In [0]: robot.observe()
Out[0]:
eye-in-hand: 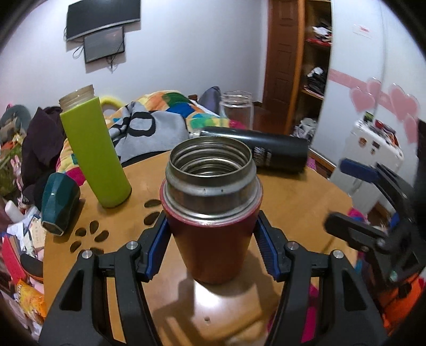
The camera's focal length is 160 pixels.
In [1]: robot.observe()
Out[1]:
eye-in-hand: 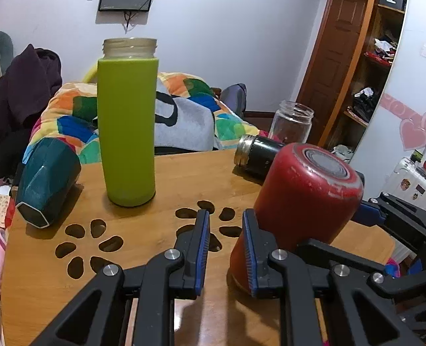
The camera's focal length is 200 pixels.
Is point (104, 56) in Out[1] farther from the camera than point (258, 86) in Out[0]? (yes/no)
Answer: no
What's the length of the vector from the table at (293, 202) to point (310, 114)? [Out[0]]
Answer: 1790 mm
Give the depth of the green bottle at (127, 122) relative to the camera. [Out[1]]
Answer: 176 mm
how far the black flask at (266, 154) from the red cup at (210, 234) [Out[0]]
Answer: 206 mm
